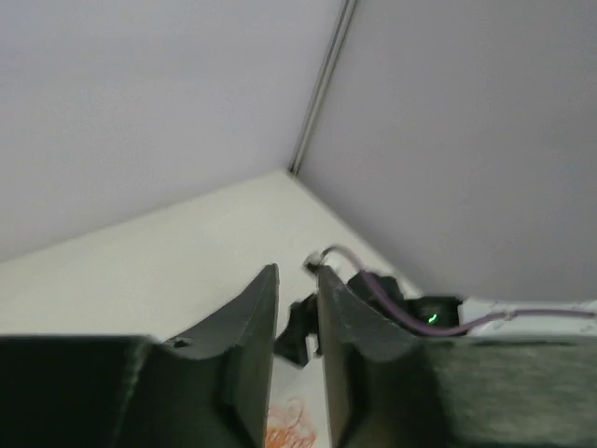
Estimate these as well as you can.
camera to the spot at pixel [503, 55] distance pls 0.694m
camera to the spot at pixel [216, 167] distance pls 0.938m
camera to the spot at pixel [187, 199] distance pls 0.947m
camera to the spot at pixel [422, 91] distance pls 0.833m
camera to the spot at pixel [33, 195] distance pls 0.657m
